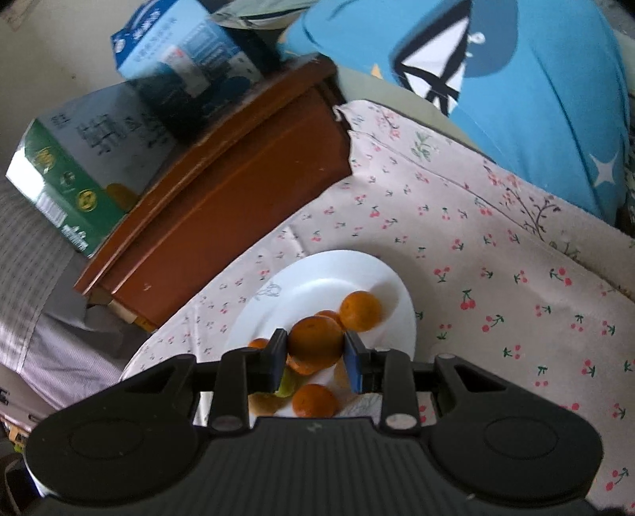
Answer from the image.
Could you check if pixel <121, 339> is closer to the camera than 80 cm? Reply YES or NO.
YES

What distance is there between pixel <95, 237> and pixel <519, 94>? Report lengths in centimetres. Reply in plain English.
It comes to 46.5 cm.

Depth-wise, pixel <519, 94> or pixel <566, 268>: which comes first? Reply in plain English.
Pixel <519, 94> is closer.

